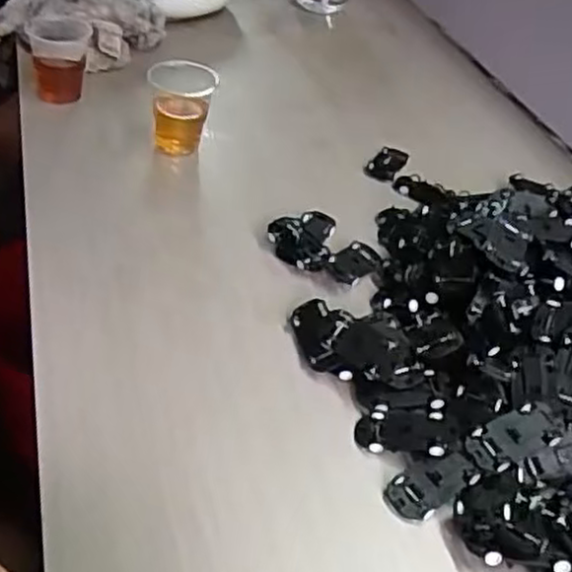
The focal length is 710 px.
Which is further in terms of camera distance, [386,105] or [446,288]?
[386,105]

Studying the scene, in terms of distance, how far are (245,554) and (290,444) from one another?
83mm

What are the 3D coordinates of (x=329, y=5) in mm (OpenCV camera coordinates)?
(61, -399, 1026)

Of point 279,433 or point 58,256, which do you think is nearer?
point 279,433

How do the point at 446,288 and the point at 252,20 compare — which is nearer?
the point at 446,288

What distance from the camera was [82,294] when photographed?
54.0 cm

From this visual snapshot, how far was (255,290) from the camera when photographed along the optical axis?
1.907 feet

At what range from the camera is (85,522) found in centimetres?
41.8

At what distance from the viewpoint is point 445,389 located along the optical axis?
506 millimetres

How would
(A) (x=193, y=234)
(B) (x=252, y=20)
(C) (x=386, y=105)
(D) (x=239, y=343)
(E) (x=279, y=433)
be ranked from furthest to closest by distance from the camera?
(B) (x=252, y=20) → (C) (x=386, y=105) → (A) (x=193, y=234) → (D) (x=239, y=343) → (E) (x=279, y=433)

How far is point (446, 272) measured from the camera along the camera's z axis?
1.828 feet

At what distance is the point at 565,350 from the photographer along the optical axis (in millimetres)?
510

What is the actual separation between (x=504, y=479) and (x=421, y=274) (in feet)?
0.565

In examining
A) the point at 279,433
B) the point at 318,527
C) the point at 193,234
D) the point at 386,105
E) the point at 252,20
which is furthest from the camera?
the point at 252,20

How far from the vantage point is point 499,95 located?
2.919ft

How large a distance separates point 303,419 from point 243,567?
0.375 feet

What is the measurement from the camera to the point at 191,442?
0.467 meters

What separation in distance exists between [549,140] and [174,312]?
0.516m

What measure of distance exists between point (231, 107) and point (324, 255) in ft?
0.859

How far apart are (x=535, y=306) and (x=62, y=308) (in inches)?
13.32

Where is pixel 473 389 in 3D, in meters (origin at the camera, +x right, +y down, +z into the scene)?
(0.127, 0.070, 0.498)

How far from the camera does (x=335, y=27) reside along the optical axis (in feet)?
3.277

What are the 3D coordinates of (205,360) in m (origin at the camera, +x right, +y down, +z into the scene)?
(-0.059, 0.054, 0.515)
